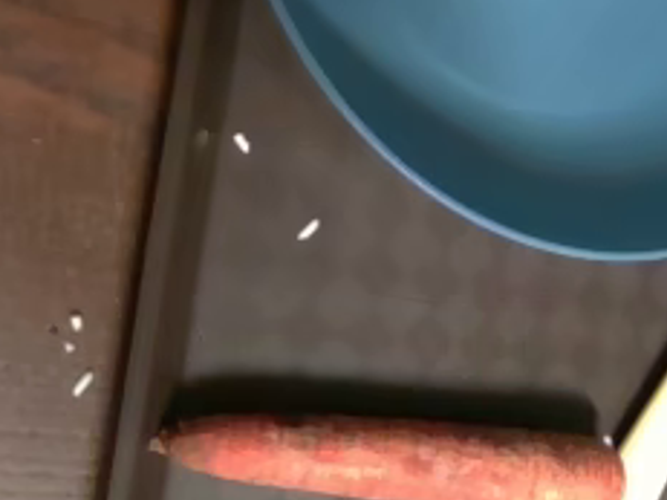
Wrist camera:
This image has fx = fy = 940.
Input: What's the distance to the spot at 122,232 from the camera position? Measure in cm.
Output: 24.9 cm
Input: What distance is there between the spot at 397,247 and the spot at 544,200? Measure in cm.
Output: 4.4 cm
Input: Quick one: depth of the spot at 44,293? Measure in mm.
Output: 244 mm
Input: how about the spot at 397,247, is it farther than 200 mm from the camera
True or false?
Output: True
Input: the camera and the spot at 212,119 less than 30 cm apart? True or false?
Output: True
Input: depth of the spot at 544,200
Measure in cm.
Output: 24.9 cm
